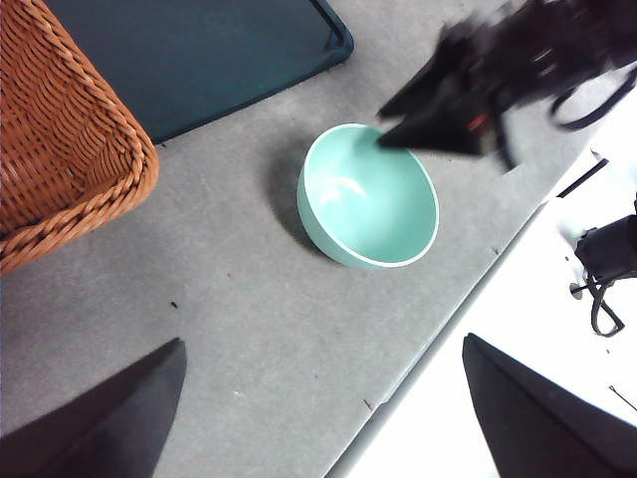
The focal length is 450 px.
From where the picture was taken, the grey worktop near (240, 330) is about 31.7 cm away.
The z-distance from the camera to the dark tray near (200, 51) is 38.3 cm.
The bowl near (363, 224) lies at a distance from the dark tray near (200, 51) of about 20.1 cm.
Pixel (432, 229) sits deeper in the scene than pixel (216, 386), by 6.0 cm.
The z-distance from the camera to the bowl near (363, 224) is 39.4 cm.
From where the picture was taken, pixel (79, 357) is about 26.8 cm away.
